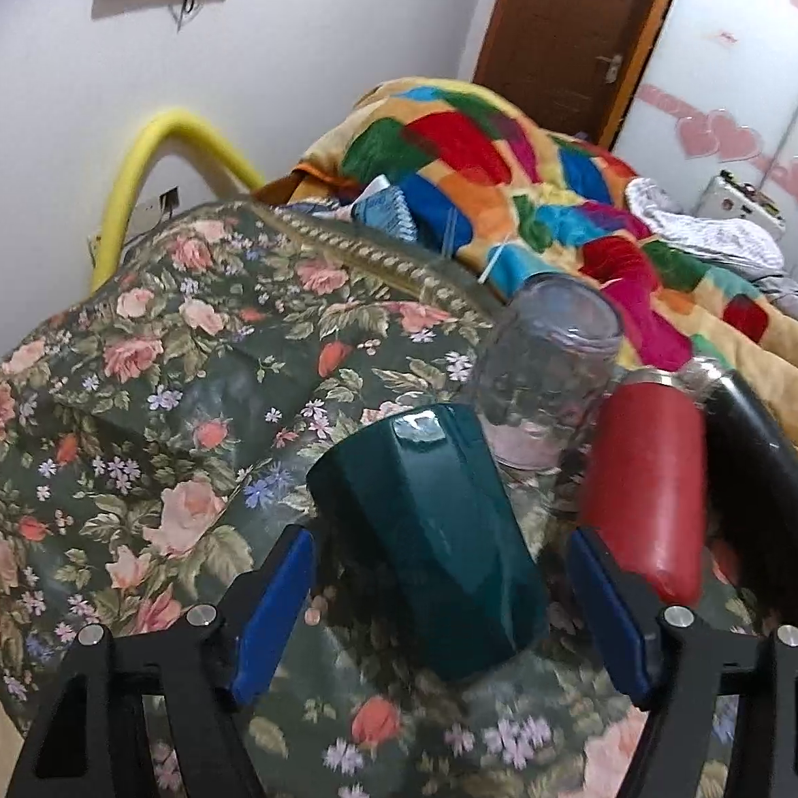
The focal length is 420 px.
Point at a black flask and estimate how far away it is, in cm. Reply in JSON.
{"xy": [781, 517], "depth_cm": 16.8}
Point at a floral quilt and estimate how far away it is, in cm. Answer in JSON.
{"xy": [134, 394], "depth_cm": 22.1}
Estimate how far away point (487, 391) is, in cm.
20.6
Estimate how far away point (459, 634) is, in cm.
11.7
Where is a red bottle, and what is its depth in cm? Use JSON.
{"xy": [645, 483], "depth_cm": 15.4}
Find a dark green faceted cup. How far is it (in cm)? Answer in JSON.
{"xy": [434, 530], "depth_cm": 11.8}
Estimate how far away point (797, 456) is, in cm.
17.5
